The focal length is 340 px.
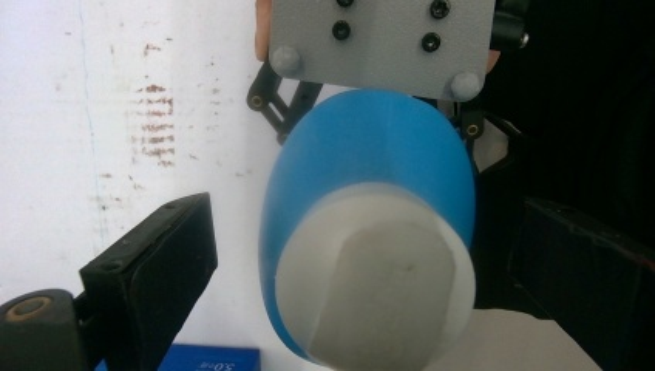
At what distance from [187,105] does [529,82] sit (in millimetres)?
437

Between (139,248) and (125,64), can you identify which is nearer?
(139,248)

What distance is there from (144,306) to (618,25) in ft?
1.888

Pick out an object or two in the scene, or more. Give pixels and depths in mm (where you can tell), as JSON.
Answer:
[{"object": "bottle", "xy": [371, 155]}, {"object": "blue printed box", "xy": [212, 360]}, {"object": "white cap", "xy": [371, 285], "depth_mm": 71}]

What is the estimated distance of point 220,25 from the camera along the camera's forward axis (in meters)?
0.367

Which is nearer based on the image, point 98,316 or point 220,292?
point 98,316

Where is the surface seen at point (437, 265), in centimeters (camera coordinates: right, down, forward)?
(2.3, 1.7, 7.0)

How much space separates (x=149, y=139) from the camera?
38.6 cm

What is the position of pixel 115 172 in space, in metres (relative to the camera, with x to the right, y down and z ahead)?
(-0.249, -0.016, 0.391)

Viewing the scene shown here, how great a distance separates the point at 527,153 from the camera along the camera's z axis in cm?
48.7

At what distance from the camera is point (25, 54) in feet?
1.198

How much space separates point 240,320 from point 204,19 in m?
0.363

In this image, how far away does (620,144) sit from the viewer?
1.283 feet

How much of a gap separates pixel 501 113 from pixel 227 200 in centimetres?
38.2

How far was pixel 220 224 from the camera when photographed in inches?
16.05

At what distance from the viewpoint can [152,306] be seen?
6.8 centimetres

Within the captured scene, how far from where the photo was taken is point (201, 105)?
0.382 meters

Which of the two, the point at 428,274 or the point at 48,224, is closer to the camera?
the point at 428,274
